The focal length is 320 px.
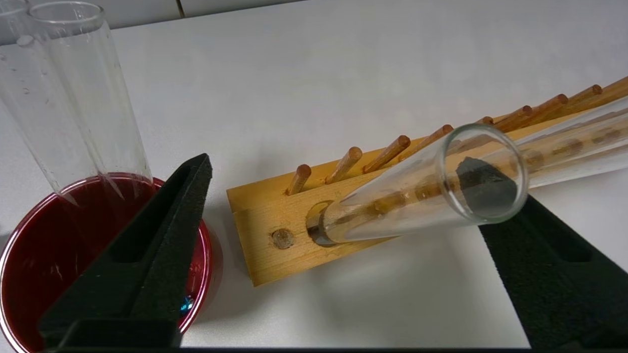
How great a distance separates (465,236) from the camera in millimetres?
256

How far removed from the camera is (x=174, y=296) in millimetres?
88

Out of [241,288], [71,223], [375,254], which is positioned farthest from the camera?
[375,254]

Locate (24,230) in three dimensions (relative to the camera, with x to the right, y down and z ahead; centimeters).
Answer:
(-12.0, 2.3, 13.1)

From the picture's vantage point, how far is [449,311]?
0.781 feet

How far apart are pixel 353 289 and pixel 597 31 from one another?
37.3cm

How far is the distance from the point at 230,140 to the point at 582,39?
0.371 meters

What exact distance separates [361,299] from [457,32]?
26.3 centimetres

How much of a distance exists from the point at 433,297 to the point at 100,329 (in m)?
0.229

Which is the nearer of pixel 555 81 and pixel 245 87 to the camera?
pixel 245 87

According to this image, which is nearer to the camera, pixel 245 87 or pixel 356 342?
pixel 356 342

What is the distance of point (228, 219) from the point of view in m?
0.231

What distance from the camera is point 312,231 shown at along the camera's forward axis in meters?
0.149

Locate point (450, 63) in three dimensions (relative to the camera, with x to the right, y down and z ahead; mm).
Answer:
(126, -105, 301)

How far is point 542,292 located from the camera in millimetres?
80

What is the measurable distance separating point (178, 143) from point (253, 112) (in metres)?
0.062

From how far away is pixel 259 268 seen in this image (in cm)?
14.2

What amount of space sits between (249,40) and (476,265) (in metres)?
0.260

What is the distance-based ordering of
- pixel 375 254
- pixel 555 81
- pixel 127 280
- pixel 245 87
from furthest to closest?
pixel 555 81 → pixel 245 87 → pixel 375 254 → pixel 127 280

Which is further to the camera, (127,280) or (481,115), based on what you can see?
(481,115)

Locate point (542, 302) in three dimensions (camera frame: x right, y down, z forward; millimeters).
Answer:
(56, 31, 80)

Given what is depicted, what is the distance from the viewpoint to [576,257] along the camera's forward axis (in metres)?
0.078

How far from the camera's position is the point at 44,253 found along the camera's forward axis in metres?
0.142
